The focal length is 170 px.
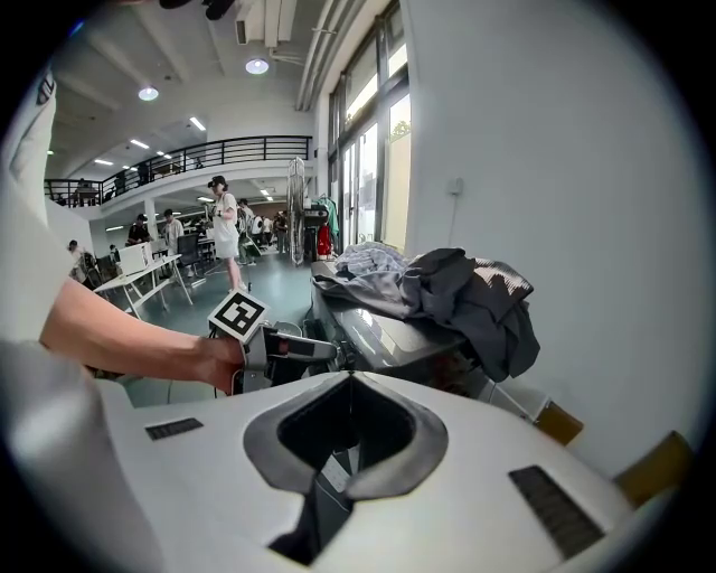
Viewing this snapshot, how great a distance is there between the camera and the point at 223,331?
18.4 cm

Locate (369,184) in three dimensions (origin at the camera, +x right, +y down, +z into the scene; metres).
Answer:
(0.209, -1.465, 2.156)

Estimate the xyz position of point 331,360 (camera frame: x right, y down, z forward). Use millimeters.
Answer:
(-37, 117, 256)

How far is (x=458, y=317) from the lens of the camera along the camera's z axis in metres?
0.254

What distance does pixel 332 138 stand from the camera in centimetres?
311.4

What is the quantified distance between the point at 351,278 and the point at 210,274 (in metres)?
4.133

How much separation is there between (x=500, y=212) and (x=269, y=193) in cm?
569.3

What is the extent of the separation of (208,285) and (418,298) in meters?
3.646

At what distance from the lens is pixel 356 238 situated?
284.3cm

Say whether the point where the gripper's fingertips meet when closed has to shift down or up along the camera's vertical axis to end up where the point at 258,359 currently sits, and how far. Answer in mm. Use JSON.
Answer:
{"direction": "down", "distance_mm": 38}

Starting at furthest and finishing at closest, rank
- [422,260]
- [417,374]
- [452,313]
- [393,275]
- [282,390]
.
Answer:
1. [393,275]
2. [422,260]
3. [452,313]
4. [417,374]
5. [282,390]

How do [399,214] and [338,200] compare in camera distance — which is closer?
[399,214]

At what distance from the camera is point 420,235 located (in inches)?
42.70

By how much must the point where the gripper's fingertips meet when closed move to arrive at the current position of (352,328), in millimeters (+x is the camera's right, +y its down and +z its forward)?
(4, 13, 161)

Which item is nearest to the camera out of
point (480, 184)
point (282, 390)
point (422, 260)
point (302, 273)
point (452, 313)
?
point (282, 390)

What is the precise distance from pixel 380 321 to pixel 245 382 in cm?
22.1

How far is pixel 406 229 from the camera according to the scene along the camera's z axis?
1.195 meters

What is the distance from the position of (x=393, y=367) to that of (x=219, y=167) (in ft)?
18.541

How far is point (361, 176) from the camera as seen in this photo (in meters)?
2.343

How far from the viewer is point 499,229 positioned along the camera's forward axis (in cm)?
58.6

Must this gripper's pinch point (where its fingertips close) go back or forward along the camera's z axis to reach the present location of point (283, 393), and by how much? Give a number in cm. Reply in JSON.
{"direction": "back", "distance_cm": 3.0}

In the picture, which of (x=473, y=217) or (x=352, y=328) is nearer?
(x=352, y=328)

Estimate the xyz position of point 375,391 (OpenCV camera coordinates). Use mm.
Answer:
(11, 54, 80)

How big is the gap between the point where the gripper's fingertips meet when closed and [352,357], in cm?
14.0

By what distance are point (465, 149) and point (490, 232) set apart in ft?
1.477

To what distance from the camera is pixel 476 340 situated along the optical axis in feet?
0.757

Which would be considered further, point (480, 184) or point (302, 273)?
point (302, 273)
